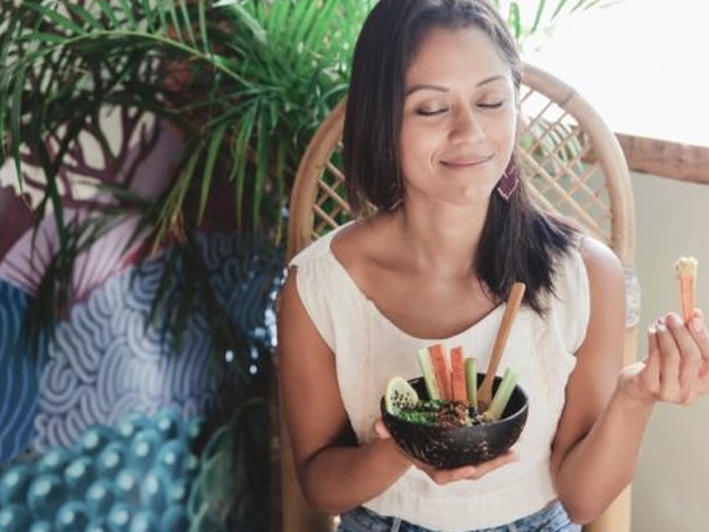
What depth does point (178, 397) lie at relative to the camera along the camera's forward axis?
181 cm

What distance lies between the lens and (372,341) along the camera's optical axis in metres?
1.19

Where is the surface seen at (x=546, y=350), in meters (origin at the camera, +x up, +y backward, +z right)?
(-0.10, -1.17, 0.23)

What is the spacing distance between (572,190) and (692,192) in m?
0.23

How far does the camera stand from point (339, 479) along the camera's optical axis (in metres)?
1.16

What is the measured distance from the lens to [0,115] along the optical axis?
1306 millimetres

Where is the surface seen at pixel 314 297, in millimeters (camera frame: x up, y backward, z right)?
(-40, -1210, -49)

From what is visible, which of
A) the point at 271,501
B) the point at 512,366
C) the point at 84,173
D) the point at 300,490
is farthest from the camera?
the point at 271,501

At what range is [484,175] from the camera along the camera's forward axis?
1.07 m

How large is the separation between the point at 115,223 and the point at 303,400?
62 centimetres

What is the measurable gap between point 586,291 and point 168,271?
0.82m

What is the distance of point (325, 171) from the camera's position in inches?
61.8

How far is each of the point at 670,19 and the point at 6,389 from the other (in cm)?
130

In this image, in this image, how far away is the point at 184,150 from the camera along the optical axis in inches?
62.9

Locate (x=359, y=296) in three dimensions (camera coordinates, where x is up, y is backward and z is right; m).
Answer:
(-0.04, -1.20, 0.01)

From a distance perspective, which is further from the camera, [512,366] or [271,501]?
[271,501]

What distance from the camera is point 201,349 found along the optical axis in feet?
5.99

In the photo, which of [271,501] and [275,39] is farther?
[271,501]

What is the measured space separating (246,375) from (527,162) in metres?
0.68

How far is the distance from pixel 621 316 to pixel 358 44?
1.53 feet

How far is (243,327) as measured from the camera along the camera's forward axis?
1.84 metres

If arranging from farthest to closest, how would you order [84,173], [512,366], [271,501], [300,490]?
[271,501] > [84,173] > [300,490] > [512,366]

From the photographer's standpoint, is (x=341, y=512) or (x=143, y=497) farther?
(x=143, y=497)
